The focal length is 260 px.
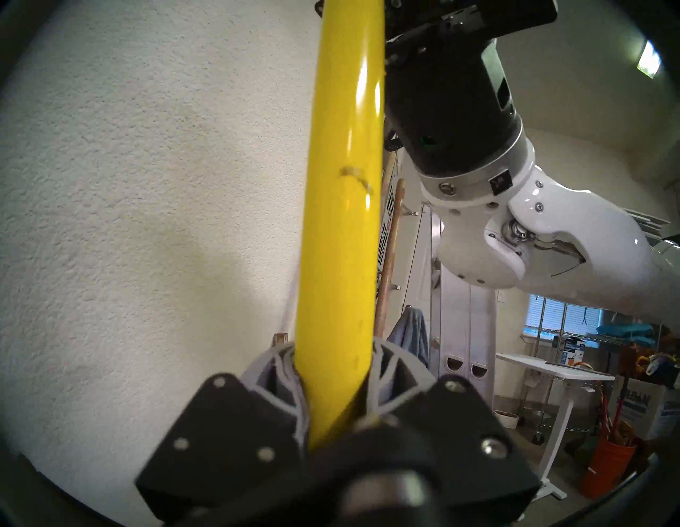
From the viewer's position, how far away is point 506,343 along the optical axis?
253.7 centimetres

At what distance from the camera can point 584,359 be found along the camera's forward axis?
200.1cm

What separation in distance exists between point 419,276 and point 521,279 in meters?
2.860

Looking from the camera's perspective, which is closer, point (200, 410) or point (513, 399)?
point (200, 410)

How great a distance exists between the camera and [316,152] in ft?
0.285

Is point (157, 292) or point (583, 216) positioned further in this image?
point (157, 292)

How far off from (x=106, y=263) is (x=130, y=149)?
3.31 inches

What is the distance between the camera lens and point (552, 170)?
2.514m

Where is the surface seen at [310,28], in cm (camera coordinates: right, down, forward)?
(-4.2, -35.4, 34.1)

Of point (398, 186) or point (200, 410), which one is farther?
point (398, 186)

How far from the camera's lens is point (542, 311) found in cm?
239.8

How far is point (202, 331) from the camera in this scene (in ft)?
0.888

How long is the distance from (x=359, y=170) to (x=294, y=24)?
1.217 ft

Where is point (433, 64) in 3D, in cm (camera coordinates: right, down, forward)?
(4.4, -9.2, 10.7)

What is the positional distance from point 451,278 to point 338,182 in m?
0.616

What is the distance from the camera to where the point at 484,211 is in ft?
0.529

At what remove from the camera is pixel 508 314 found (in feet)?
8.454
